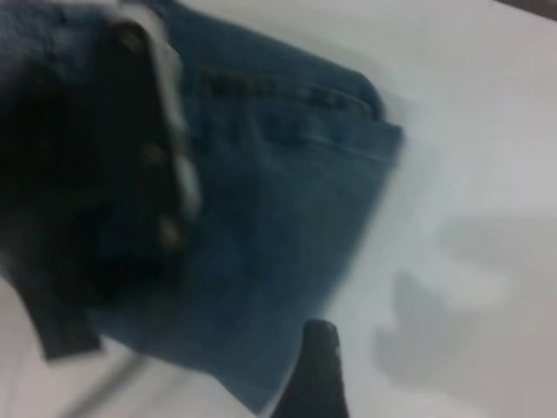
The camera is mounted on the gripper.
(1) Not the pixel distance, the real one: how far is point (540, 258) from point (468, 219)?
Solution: Approximately 46mm
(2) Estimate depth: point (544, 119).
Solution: Approximately 323mm
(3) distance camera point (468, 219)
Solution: Approximately 330mm
